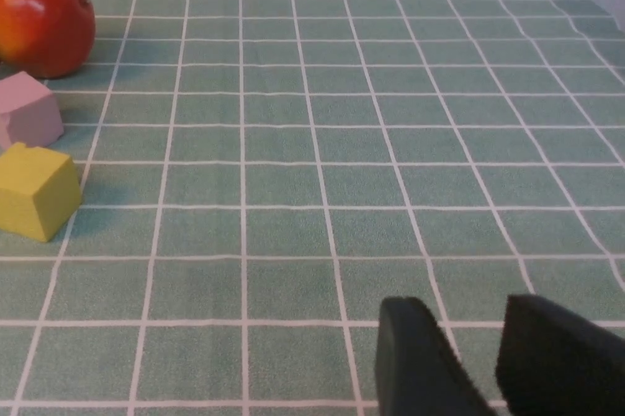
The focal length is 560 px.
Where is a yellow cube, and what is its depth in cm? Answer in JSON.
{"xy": [27, 185], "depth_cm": 28.9}
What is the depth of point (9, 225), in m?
0.310
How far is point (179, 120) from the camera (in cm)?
39.1
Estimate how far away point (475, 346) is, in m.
0.261
